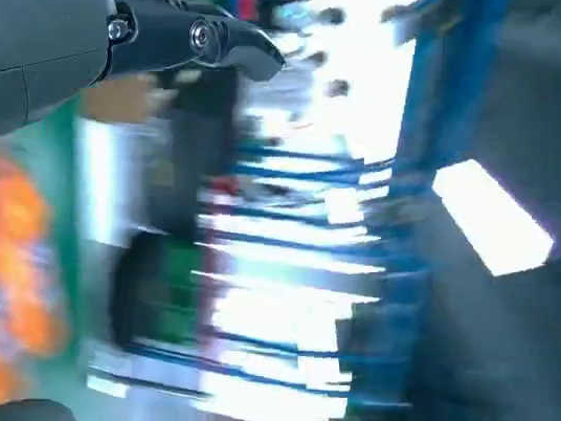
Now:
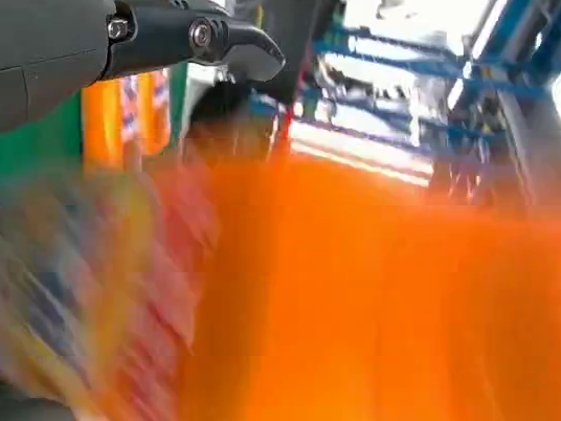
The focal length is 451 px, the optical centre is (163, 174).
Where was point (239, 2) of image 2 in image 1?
[142, 144]
